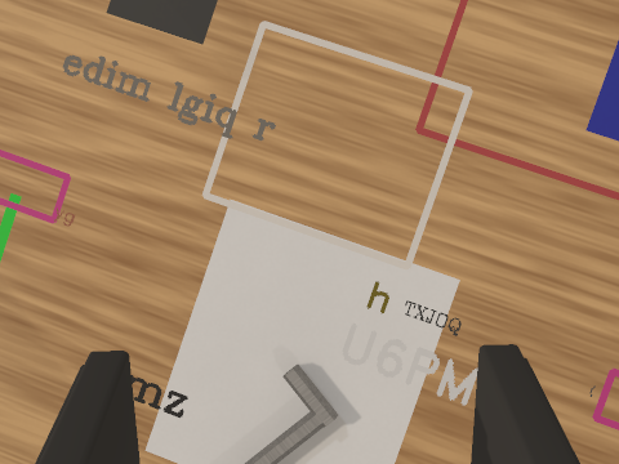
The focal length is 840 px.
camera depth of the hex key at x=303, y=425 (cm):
18
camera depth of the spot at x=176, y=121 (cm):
19
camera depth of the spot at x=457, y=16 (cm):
18
